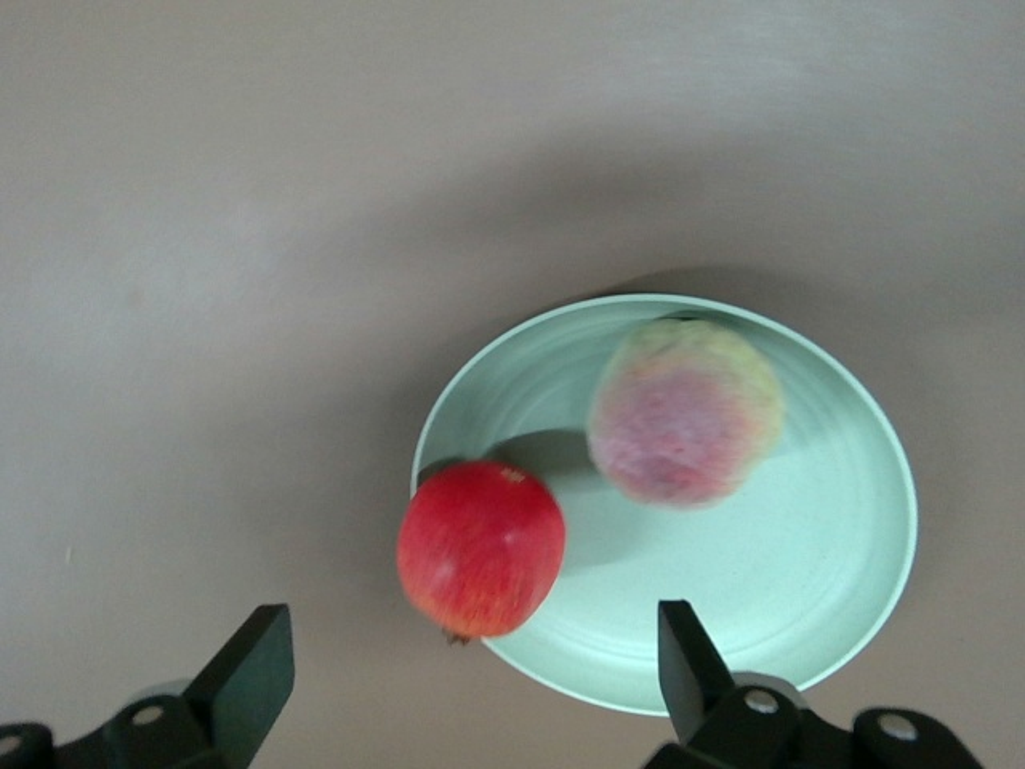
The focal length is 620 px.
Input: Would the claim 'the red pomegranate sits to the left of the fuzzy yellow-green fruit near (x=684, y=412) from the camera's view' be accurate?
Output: yes
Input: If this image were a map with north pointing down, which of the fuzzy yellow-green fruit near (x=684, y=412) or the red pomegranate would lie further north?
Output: the red pomegranate
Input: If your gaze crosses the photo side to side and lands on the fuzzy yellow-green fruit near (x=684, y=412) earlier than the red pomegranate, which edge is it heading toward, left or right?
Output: left
